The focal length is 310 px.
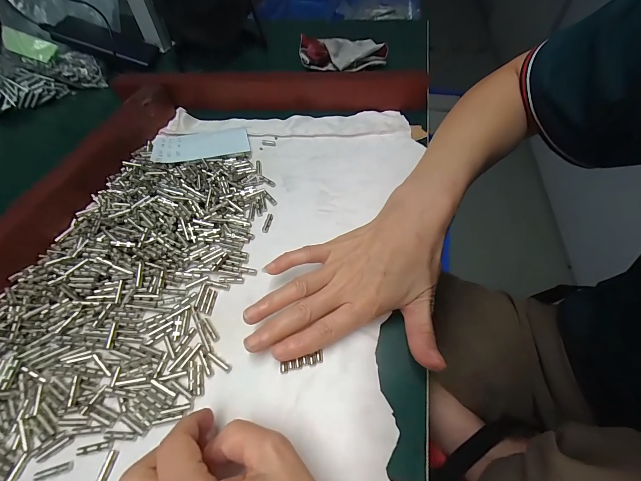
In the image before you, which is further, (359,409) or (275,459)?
(359,409)

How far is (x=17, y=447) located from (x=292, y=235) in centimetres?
23.4

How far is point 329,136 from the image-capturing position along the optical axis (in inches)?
14.13

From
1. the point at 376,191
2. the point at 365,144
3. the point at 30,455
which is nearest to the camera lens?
the point at 30,455

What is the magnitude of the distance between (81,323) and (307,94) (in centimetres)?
32.9

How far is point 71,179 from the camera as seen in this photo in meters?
0.310

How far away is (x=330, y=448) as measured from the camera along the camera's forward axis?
18.6cm

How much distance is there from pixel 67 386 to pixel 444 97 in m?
1.800

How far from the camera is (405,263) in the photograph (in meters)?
0.216

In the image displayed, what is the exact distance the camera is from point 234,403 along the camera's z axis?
8.14 inches

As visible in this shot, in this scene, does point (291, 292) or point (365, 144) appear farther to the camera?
point (365, 144)

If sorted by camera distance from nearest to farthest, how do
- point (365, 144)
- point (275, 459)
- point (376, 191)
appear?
point (275, 459), point (376, 191), point (365, 144)

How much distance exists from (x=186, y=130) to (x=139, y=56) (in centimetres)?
25.8

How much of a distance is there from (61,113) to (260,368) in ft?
1.602

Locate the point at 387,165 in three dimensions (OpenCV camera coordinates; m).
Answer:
(0.072, -0.080, 0.330)

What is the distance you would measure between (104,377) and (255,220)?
0.166 meters

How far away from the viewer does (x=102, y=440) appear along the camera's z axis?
0.643 ft

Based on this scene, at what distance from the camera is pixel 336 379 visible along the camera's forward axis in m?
0.209

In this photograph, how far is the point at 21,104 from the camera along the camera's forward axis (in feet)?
1.381

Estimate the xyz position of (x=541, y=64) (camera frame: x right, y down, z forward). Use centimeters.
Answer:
(18.1, -14.3, 25.1)

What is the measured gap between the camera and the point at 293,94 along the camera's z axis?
14.89 inches

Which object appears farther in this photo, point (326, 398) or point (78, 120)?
point (78, 120)

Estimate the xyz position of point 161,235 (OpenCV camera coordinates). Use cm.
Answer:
(-14.5, -0.5, 28.1)
